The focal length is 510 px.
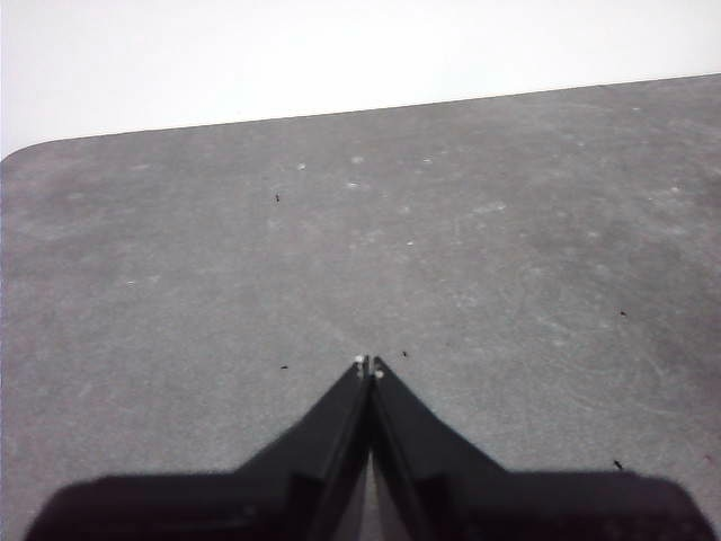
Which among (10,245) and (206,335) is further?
(10,245)

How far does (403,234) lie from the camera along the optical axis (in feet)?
1.436

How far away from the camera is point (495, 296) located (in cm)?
35.7

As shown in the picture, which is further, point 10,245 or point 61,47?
point 61,47

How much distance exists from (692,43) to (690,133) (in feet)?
0.969

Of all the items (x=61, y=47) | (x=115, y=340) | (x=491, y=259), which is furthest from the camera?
(x=61, y=47)

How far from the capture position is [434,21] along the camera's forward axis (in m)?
0.711

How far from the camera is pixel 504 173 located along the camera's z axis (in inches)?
21.33

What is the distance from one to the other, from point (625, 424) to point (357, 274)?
0.667 feet

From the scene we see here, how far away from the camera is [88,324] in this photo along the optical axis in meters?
0.352

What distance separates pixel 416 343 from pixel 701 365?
163 mm

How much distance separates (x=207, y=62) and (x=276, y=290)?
0.451 metres

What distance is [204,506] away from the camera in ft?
0.174

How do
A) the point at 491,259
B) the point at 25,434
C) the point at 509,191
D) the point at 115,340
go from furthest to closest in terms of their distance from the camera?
1. the point at 509,191
2. the point at 491,259
3. the point at 115,340
4. the point at 25,434

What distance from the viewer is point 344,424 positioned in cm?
9.4

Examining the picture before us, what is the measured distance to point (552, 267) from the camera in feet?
1.260

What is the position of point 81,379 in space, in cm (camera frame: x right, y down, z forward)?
(-17.1, 6.4, 30.7)

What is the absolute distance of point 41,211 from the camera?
50.8 centimetres

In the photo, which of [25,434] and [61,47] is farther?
[61,47]

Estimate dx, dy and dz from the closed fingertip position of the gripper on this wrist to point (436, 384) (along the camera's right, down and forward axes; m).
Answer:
(0.039, 0.038, 0.158)

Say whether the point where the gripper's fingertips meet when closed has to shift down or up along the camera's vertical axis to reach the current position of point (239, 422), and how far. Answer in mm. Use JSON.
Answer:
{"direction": "down", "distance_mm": 54}

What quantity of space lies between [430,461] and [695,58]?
0.965 meters

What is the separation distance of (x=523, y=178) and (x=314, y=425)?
47.9 centimetres

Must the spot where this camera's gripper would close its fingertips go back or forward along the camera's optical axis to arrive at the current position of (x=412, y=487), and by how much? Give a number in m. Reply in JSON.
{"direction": "back", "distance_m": 0.058}

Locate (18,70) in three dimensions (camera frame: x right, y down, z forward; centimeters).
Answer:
(-44.6, -25.6, 65.0)

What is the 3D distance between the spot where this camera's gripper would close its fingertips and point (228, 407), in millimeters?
177

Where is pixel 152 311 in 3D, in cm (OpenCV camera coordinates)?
(-15.2, 2.8, 36.0)
